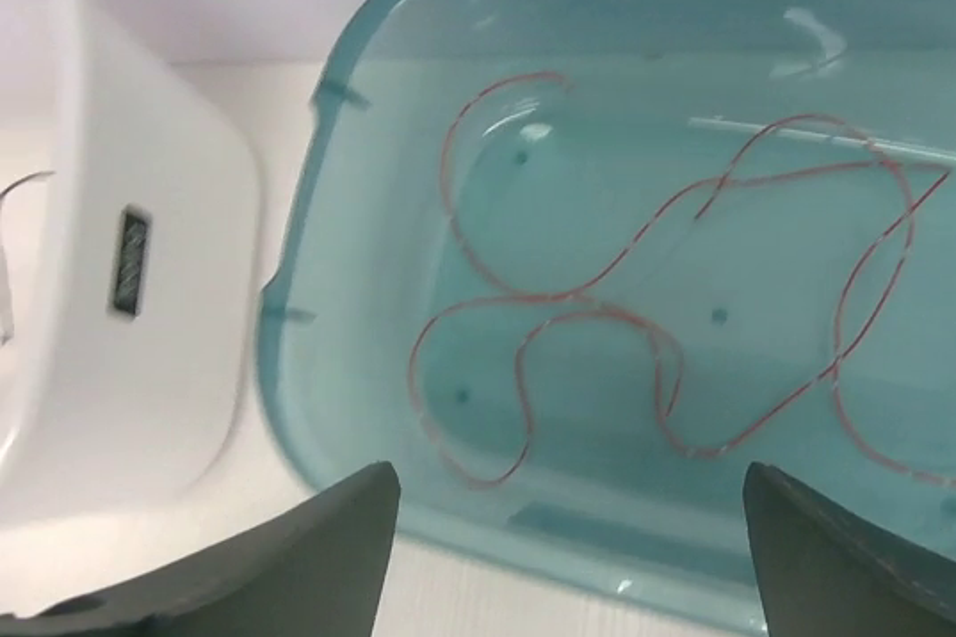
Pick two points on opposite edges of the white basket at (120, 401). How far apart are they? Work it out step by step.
Physical span ≈ 20.2 cm
Opposite edges: (121, 505), (139, 46)
Span in the image = sqrt((139 - 121)^2 + (505 - 46)^2) = 459 px
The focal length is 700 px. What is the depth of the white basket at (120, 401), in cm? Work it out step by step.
Distance = focal length * physical span / span in the image = 700 * 20.2 / 459 = 30.8 cm
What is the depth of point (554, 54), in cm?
32.9
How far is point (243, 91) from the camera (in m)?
0.40
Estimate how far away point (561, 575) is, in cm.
25.8
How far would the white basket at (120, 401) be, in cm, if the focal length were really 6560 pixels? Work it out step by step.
Distance = focal length * physical span / span in the image = 6560 * 20.2 / 459 = 288.7 cm
